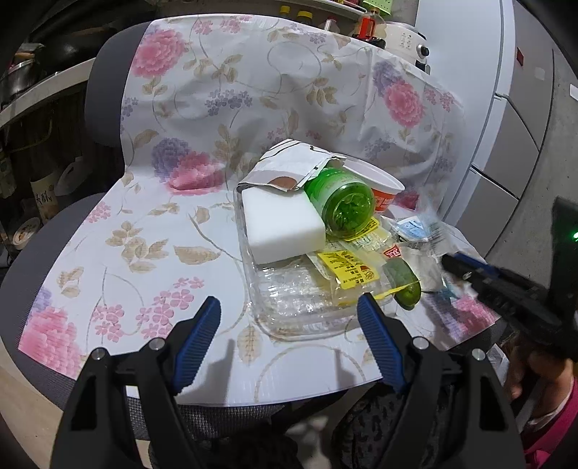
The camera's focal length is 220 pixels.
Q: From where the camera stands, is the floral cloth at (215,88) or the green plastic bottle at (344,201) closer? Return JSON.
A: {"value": "green plastic bottle"}
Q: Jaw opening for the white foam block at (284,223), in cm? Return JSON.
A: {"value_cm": 6.9}
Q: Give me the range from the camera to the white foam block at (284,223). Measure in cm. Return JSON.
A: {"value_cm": 20.3}
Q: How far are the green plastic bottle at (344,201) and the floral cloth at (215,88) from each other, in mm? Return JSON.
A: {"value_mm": 279}
